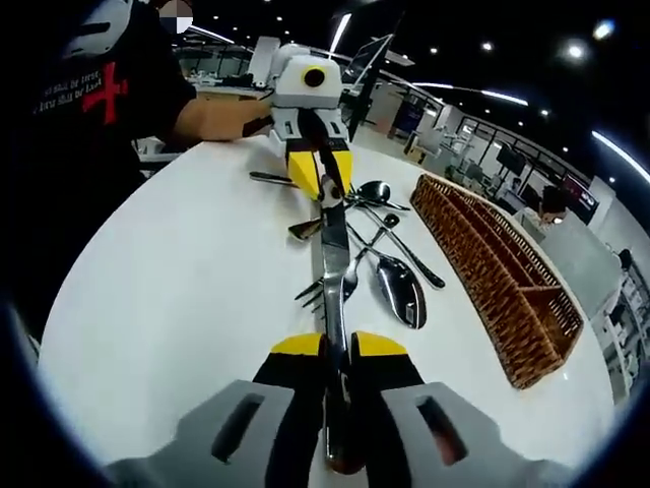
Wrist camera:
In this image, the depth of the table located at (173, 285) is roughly 11.7 cm.
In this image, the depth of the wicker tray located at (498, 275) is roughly 17.0 cm.
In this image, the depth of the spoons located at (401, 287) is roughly 17.0 cm.
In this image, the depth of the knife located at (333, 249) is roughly 16.8 cm.
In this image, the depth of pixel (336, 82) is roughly 19.2 cm.
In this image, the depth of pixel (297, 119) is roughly 21.9 cm.
